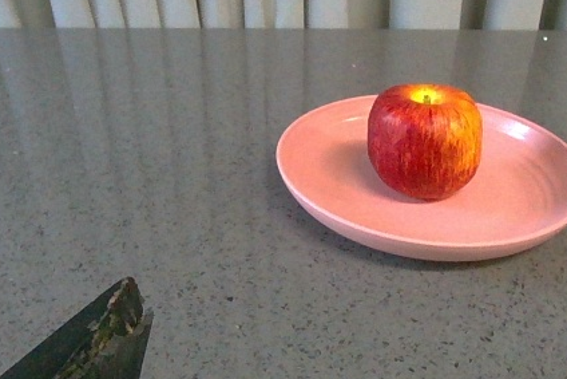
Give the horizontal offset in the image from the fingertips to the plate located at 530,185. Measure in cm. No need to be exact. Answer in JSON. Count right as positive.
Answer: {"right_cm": 13}
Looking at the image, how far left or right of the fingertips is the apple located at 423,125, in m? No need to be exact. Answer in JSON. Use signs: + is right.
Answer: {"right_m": 0.05}
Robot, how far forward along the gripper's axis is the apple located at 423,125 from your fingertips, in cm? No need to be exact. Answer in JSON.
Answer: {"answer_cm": 19}
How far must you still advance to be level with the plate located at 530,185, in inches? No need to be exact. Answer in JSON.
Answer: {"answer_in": 8}
